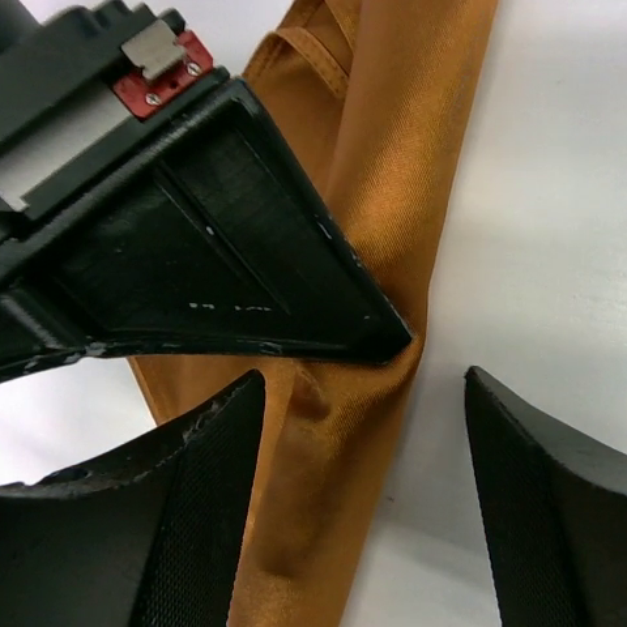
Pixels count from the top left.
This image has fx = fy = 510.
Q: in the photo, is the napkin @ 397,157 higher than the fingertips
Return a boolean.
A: True
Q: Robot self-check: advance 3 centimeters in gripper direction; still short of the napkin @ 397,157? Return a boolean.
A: True
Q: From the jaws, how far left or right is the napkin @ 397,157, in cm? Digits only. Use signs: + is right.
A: 1.1
